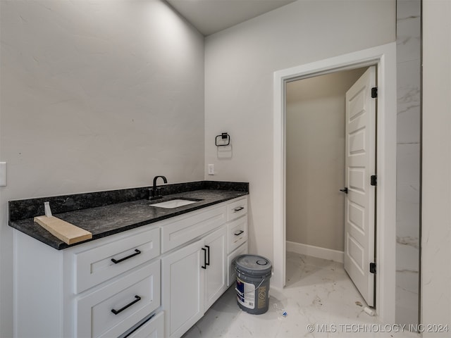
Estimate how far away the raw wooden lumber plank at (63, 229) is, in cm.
83.1
